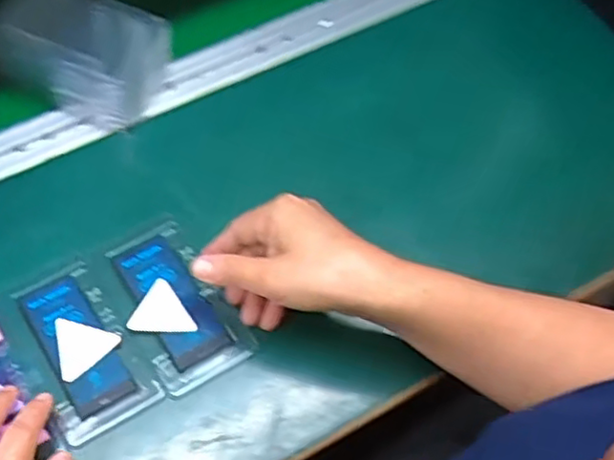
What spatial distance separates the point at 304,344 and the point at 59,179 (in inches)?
8.86

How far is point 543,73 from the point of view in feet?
2.198

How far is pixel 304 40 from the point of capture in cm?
62.7

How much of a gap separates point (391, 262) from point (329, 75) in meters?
0.255

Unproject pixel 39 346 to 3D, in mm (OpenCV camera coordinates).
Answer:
(-186, 81, 421)

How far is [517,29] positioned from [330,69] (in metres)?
0.187

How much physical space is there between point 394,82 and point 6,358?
16.66 inches

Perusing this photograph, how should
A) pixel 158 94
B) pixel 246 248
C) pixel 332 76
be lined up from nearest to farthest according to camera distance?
pixel 246 248 < pixel 158 94 < pixel 332 76

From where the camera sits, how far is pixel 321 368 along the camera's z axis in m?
0.466

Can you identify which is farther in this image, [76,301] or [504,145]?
[504,145]

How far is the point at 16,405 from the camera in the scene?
0.397 meters

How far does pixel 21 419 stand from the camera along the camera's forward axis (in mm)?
360

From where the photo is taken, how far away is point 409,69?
644mm

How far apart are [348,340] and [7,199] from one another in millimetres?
278

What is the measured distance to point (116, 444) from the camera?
0.407 meters

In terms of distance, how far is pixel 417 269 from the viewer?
0.419 metres

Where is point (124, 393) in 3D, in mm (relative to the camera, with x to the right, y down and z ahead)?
(-125, 112, 421)

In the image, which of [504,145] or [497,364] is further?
[504,145]

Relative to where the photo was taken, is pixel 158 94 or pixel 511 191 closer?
pixel 158 94

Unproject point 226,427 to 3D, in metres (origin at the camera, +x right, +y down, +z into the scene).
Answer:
(-0.056, 0.136, 0.433)

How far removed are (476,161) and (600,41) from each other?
0.157m

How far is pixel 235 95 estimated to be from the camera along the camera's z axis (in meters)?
0.578

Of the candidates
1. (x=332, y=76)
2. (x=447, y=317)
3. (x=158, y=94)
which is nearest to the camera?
(x=447, y=317)
